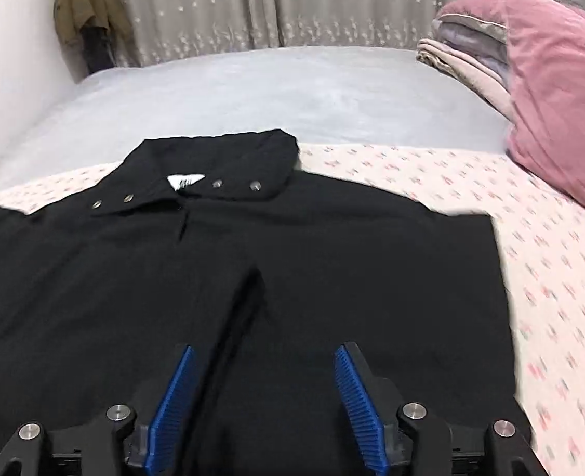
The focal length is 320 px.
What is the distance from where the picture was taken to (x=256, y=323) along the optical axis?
21.5 centimetres

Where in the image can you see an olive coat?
(88,0)

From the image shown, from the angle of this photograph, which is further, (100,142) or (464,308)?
(100,142)

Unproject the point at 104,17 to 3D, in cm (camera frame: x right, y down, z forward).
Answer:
(-113.0, -144.3, 140.9)

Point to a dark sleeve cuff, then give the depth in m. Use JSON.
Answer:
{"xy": [475, 235], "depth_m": 0.282}

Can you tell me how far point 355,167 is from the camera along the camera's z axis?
1.385 ft

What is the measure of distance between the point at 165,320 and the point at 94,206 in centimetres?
23.5

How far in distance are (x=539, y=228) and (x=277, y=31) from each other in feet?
6.693

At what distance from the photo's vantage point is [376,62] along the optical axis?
91.7 centimetres

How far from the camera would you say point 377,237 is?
288 mm

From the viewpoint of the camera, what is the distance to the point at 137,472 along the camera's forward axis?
0.172 feet

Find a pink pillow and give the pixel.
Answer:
(577, 110)

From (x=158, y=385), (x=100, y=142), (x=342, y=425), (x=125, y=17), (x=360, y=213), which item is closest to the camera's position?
(x=158, y=385)

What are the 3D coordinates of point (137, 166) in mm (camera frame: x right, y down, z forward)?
(-221, -109, 419)

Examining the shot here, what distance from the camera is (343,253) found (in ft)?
0.913

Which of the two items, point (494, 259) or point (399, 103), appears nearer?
point (494, 259)

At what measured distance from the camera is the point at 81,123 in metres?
0.725

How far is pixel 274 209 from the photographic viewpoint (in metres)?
0.328

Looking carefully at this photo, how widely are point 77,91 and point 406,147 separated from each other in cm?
128.9

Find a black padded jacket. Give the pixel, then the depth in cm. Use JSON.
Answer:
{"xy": [110, 286], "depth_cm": 23.9}

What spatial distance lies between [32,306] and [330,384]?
261 millimetres
